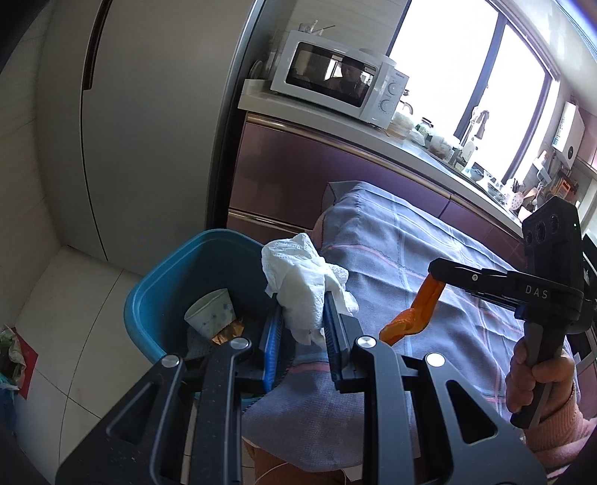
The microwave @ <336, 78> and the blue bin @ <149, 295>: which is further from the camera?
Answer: the microwave
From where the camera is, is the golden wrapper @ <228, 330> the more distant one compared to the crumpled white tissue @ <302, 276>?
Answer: yes
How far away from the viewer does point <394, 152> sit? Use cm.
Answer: 60.7 centimeters
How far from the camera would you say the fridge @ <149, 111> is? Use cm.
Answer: 42.8 centimeters
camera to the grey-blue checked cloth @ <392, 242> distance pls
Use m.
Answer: 0.316 meters
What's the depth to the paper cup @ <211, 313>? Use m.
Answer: 0.320 meters
